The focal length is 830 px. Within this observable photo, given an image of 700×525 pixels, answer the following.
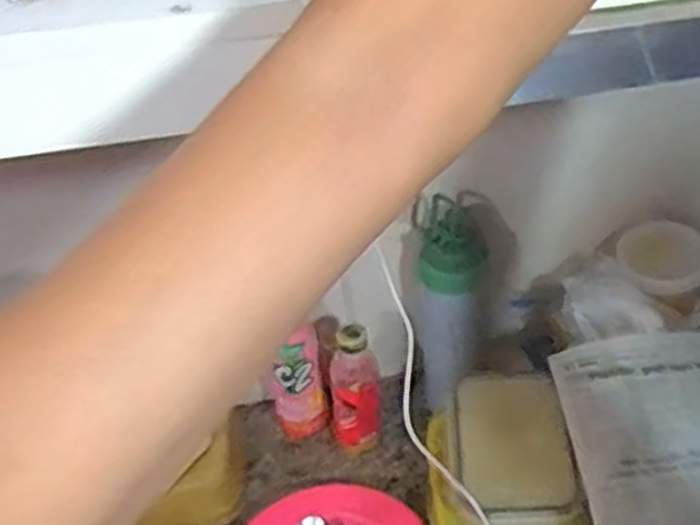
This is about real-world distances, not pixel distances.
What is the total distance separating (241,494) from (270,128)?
0.72 meters

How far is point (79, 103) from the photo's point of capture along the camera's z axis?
1.375 feet

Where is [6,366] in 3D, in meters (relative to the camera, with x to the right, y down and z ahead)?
(-0.094, 0.028, 0.239)

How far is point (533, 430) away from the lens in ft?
2.65

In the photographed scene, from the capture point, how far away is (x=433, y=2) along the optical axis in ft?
0.93

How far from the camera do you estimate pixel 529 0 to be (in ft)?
0.96

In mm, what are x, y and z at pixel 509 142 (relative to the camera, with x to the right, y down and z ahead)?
(170, -127, 857)

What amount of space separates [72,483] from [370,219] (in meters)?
0.12

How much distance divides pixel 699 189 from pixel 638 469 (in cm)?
37.7

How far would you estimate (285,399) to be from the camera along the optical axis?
974 mm

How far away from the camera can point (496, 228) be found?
908mm

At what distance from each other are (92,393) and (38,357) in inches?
0.73

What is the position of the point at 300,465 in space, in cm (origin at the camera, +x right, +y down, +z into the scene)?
(-5.4, 23.3, 97.3)

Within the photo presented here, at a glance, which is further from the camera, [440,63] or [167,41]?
[167,41]

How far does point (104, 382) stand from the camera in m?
0.24

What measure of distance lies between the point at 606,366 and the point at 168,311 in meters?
0.66

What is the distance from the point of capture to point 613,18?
420mm

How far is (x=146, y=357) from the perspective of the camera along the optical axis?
0.24 metres

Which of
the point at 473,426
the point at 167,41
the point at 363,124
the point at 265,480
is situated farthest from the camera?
the point at 265,480

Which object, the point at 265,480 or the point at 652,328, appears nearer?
the point at 652,328

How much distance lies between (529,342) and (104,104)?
71.8cm

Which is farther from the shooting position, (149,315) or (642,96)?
(642,96)

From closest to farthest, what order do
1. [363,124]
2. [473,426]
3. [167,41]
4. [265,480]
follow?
[363,124] < [167,41] < [473,426] < [265,480]
